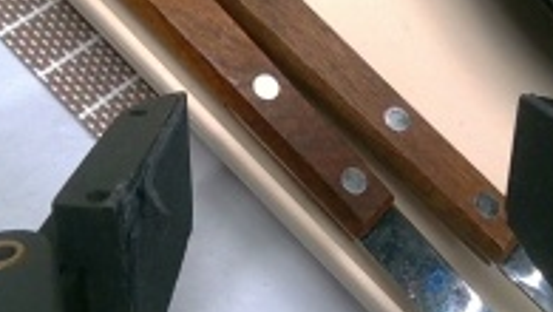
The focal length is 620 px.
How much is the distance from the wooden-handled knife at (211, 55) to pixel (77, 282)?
Straight line: 72 millimetres.
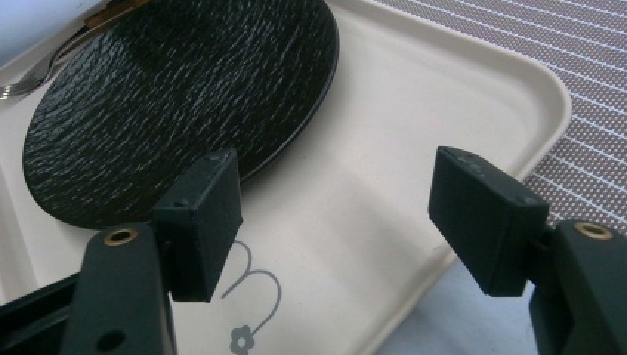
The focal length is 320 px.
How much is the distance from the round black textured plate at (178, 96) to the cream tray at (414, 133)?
Straight line: 149 millimetres.
